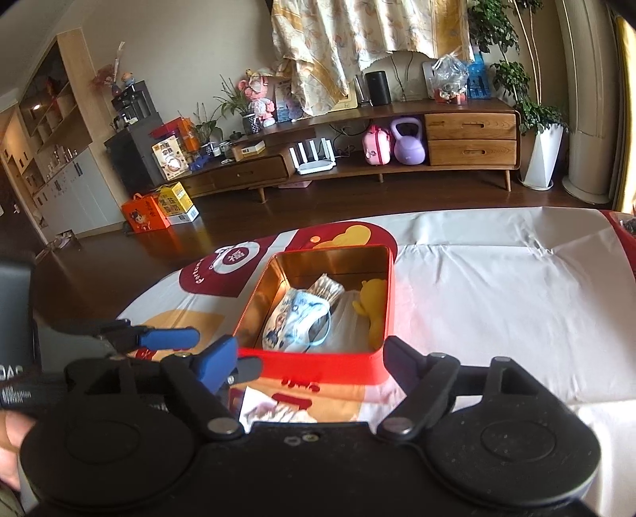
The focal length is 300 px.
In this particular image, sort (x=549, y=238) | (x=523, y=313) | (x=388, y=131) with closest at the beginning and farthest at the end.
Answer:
(x=523, y=313) → (x=549, y=238) → (x=388, y=131)

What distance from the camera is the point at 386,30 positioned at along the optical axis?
3.780 feet

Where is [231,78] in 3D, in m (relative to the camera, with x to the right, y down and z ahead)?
(-0.565, -1.355, 1.704)

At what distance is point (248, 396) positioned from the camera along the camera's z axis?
29.4 cm

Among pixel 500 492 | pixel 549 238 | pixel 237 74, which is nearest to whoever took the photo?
pixel 500 492

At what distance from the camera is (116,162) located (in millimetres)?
2075

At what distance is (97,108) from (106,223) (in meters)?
1.306

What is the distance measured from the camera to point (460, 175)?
62.28 inches

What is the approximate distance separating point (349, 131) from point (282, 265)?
160.9 cm

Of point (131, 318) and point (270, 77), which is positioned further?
point (270, 77)

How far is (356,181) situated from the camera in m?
1.852

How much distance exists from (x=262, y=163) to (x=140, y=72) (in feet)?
5.019

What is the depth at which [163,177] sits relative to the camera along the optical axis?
6.943ft

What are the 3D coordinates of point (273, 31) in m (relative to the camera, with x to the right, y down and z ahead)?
(-0.221, -1.384, 1.282)

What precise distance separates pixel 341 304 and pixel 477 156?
140.2 cm

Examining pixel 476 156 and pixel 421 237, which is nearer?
pixel 421 237

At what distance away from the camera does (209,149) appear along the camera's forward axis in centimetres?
204.2

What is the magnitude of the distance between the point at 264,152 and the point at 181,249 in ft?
2.763

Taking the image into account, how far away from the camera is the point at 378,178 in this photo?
1.802m

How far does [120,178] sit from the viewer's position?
2378 mm

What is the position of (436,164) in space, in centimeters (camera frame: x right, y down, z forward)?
(67.3, -57.6, 142.7)

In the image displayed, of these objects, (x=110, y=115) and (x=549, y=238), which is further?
(x=110, y=115)

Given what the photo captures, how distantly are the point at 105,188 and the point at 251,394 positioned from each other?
3.005 m
